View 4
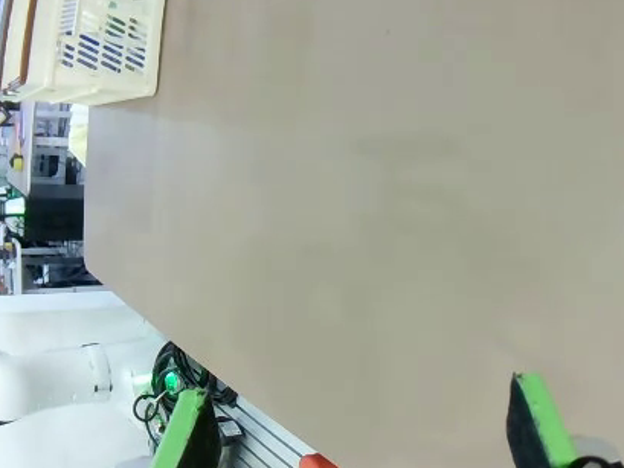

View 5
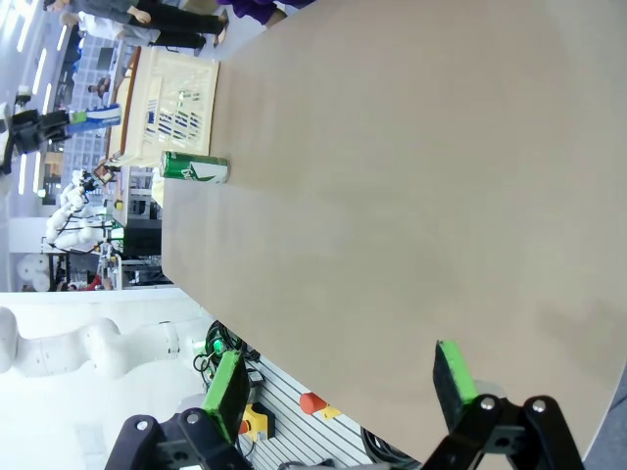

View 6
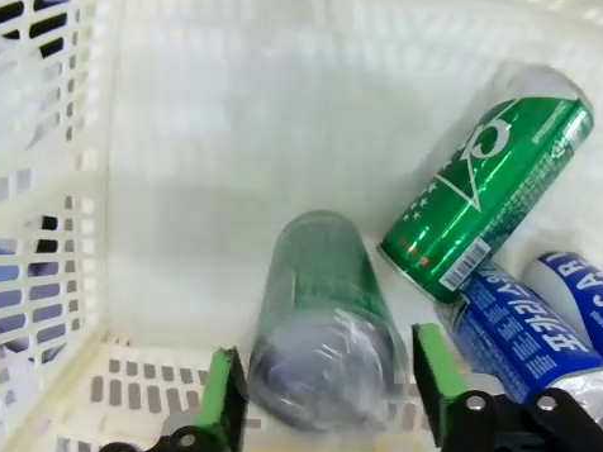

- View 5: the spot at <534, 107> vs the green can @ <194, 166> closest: The spot at <534, 107>
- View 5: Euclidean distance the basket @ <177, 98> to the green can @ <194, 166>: 197 mm
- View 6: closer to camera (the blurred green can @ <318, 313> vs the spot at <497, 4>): The blurred green can @ <318, 313>
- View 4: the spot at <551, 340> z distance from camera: 281 mm
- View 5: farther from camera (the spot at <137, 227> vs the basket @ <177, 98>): The spot at <137, 227>
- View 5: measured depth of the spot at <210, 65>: 694 mm
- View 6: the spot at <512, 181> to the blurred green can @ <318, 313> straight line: 130 mm
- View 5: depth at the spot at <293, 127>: 486 mm
